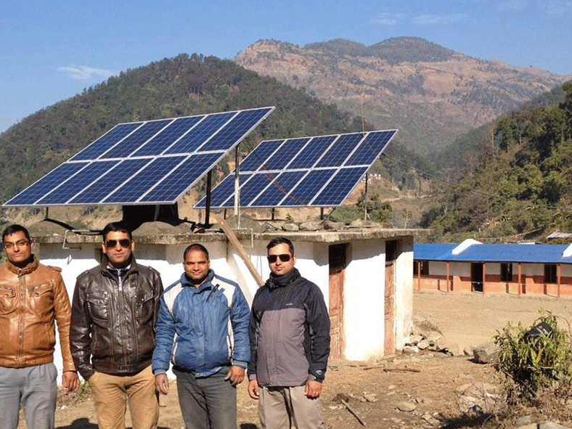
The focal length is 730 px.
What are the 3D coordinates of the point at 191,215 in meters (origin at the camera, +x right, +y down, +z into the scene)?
(-8.69, 0.06, 68.53)

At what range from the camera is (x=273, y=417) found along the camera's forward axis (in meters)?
5.15

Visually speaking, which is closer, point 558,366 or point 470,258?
point 558,366

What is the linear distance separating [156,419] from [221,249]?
5.96 m

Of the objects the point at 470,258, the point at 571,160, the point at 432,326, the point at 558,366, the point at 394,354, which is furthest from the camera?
the point at 571,160

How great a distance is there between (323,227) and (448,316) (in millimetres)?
9828

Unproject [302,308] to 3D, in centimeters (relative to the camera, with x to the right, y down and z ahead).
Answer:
(11, 64, 504)

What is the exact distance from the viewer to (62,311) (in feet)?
17.4

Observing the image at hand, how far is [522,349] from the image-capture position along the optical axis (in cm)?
697

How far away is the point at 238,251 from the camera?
36.0ft

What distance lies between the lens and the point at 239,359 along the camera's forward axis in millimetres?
5111

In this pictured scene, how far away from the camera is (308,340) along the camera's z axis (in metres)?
5.09

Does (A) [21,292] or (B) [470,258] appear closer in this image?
(A) [21,292]

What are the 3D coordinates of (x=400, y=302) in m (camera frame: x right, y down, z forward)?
(2.22, 1.71, 14.20)

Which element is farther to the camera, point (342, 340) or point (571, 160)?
point (571, 160)

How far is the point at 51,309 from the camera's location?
5.26 m

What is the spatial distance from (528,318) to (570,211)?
24833mm

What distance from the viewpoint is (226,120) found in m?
13.3

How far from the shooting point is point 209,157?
451 inches

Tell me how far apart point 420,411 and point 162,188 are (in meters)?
4.78

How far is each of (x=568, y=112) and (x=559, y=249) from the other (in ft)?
118

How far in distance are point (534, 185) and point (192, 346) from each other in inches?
2027

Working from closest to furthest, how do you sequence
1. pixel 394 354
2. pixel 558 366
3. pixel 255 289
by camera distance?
pixel 558 366, pixel 255 289, pixel 394 354
